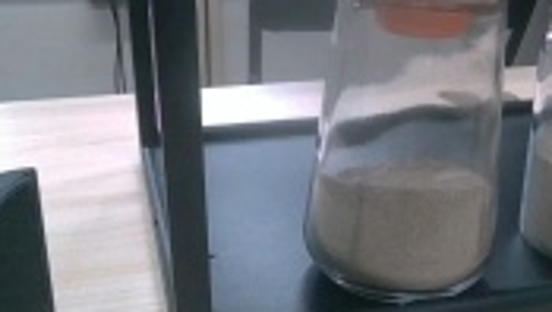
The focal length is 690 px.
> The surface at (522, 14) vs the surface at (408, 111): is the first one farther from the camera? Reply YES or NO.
YES.
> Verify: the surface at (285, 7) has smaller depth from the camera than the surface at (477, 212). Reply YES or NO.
NO.
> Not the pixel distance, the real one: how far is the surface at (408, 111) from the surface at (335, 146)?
3.4 centimeters.
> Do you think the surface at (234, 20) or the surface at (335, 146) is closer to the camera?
The surface at (335, 146).
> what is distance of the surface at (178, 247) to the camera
21.0 centimeters.
